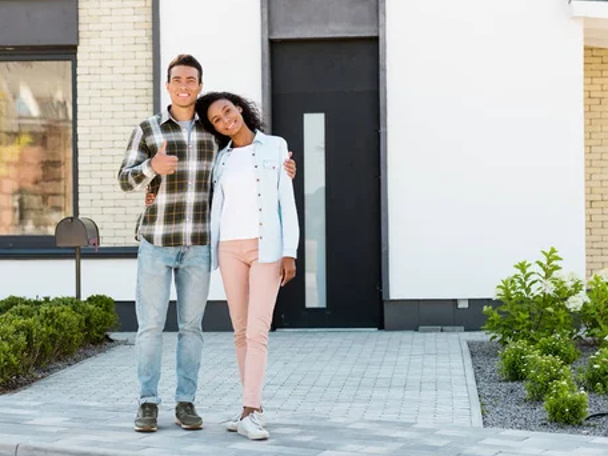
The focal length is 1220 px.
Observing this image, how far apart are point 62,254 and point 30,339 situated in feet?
12.4

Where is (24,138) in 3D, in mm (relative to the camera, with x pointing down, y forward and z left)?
(-962, 12949, 2985)

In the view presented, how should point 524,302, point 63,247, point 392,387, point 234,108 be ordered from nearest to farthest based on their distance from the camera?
point 234,108
point 392,387
point 524,302
point 63,247

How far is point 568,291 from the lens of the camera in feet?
33.3

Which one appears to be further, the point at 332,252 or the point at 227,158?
the point at 332,252

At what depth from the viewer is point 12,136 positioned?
12947mm

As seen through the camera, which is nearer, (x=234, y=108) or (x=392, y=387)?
(x=234, y=108)

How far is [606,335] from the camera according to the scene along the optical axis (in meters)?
9.65

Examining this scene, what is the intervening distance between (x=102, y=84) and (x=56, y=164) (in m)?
1.01

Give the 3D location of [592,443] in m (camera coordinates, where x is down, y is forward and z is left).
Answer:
(1.12, 6.37, -1.50)

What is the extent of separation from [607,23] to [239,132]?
6.73 metres

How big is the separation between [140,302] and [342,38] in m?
6.36

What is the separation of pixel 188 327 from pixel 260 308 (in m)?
0.47

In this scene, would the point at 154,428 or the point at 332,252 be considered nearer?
the point at 154,428

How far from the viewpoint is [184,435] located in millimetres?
6571

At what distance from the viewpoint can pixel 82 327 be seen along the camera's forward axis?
10289 mm

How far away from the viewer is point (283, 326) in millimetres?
12565

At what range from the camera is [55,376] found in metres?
9.09

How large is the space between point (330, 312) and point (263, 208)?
613 cm

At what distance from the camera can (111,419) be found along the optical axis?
23.3 feet

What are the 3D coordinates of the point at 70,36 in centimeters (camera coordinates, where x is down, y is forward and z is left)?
(-200, 1266, 244)

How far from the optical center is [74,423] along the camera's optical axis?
22.8ft

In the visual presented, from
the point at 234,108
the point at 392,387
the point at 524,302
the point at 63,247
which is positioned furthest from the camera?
the point at 63,247
